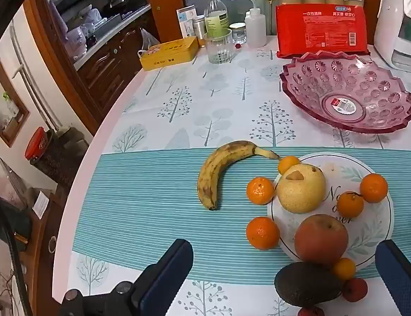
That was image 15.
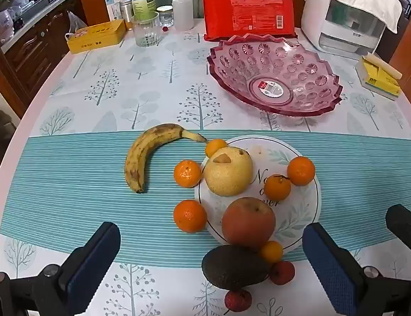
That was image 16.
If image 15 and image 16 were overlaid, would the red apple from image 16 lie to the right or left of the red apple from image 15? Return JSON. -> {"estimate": "left"}
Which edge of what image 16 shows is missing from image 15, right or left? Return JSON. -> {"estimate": "right"}
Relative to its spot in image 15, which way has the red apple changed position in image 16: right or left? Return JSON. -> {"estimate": "left"}
